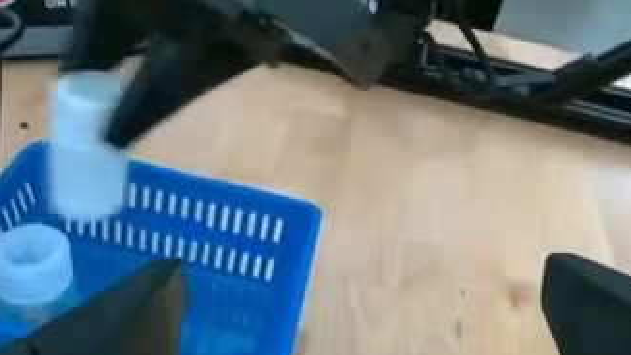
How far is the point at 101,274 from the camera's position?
1.063 ft

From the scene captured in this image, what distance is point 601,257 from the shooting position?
16.09 inches

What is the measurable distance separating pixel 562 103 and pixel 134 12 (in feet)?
1.33

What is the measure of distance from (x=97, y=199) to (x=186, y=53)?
7.6cm

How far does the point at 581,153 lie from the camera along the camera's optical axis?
1.663 feet

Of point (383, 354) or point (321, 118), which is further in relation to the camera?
point (321, 118)

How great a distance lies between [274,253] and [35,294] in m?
0.12

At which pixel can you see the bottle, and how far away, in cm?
(83, 147), 24.7 cm

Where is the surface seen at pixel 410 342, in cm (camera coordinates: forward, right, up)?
(32.8, 4.9, -8.6)

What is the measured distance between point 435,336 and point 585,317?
25.0 cm

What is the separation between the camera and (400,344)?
326 mm

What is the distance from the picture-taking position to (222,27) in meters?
0.22

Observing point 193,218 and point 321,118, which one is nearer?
point 193,218

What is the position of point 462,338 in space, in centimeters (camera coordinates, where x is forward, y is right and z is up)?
(33.6, 7.8, -8.6)

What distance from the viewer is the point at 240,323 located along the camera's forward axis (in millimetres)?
316

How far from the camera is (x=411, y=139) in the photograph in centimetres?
48.0

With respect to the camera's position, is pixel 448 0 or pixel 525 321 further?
pixel 448 0

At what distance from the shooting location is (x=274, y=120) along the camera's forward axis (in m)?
0.47
